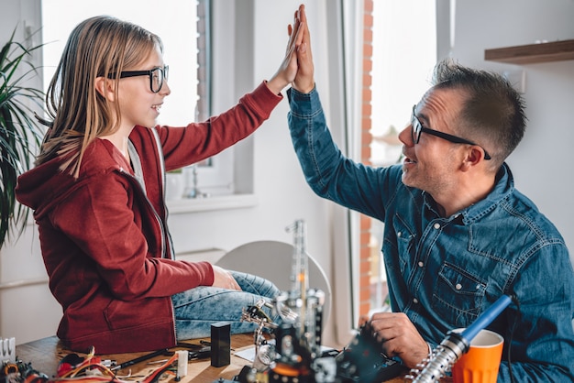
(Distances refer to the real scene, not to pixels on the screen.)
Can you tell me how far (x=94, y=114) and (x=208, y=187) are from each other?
1368 mm

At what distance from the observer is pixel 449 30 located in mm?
2365

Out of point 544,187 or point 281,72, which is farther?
point 544,187

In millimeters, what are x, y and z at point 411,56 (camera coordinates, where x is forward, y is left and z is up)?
(2764, -569, 619)

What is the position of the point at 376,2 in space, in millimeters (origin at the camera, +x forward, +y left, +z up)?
(2877, -426, 903)

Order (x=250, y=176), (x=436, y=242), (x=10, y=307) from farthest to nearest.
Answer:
(x=250, y=176) → (x=10, y=307) → (x=436, y=242)

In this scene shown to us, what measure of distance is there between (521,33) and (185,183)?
1.46 m

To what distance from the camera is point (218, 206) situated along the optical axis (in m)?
2.58

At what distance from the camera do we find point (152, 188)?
1549 mm

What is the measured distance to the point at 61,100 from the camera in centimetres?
145

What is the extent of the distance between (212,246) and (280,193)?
1.49 ft

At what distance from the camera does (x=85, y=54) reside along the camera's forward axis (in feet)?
4.63

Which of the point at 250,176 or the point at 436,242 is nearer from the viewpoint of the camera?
the point at 436,242

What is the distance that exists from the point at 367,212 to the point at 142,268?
2.39 feet

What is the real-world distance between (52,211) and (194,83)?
1.49 meters

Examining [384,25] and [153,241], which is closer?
[153,241]

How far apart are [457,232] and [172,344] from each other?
674 mm

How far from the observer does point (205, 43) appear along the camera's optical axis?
272 centimetres

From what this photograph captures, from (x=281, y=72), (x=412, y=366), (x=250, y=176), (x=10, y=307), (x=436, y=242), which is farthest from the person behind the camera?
(x=250, y=176)

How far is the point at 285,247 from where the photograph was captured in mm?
1907

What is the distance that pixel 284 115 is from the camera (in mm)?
2828

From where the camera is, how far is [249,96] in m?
1.78

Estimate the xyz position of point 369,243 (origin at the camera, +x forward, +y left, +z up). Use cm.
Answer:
(311, -43, -27)
